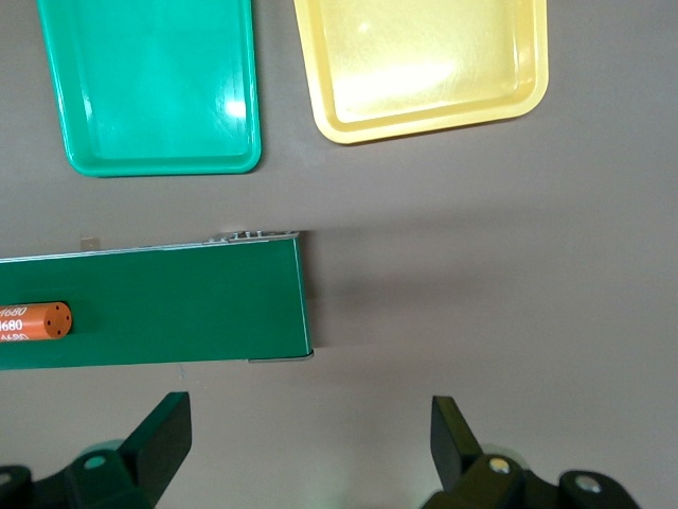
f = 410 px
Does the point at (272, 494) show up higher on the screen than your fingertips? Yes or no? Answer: No
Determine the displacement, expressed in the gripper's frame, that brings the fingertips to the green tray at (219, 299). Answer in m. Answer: 0.134 m left, 0.032 m down, 0.334 m forward
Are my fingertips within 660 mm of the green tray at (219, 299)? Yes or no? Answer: Yes
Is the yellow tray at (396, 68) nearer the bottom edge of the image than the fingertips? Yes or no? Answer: No
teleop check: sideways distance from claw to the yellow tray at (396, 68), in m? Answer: 0.079 m right
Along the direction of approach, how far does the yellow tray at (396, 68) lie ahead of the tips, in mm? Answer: ~349 mm
